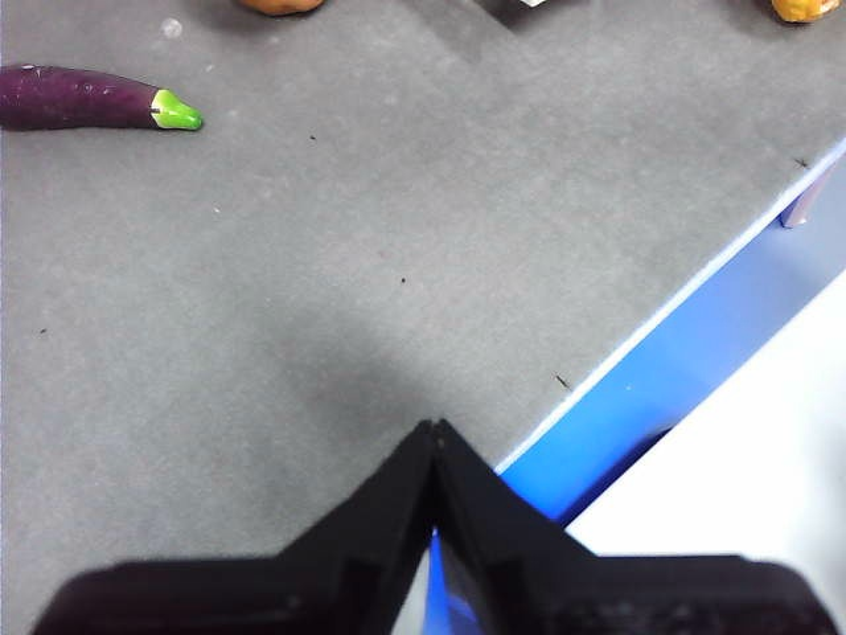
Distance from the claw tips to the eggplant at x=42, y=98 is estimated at 44.0 cm.
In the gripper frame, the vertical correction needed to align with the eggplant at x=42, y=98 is 6.8 cm up.
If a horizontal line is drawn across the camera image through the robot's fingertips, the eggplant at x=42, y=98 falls above it.
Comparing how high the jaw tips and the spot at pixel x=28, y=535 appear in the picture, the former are higher.
